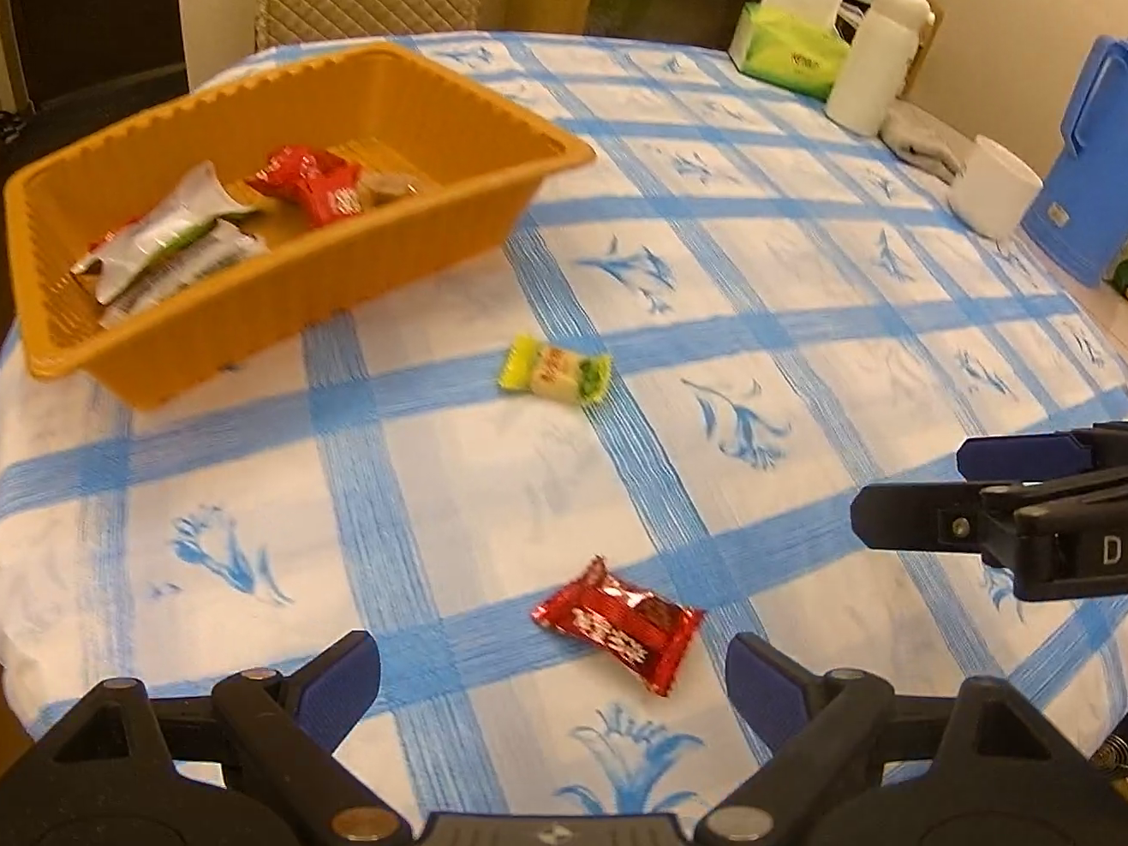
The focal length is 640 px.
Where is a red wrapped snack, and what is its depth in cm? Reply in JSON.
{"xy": [619, 625], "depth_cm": 21.2}
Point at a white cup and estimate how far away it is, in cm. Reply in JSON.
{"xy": [996, 186], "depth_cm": 45.0}
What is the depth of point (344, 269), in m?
0.26
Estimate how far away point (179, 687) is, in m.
0.18
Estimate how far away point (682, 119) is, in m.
0.48
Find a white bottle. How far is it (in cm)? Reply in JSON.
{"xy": [882, 60], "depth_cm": 49.7}
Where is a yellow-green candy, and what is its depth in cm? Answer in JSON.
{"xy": [554, 370], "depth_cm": 27.3}
